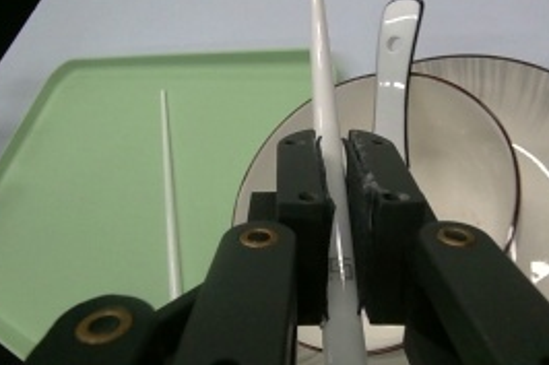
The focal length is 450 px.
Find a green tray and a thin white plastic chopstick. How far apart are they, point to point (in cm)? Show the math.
Green tray: pixel (56, 242), depth: about 37.6 cm
Thin white plastic chopstick: pixel (174, 283), depth: about 29.0 cm
Offset across the image: about 12.6 cm
Depth offset = 37.6 - 29.0 = 8.6 cm
Distance = sqrt(offset across the image^2 + depth offset^2) = sqrt(12.6^2 + 8.6^2) = 15.3 cm
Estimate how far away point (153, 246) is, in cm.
31.5
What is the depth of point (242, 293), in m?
0.06
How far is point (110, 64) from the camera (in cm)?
45.9
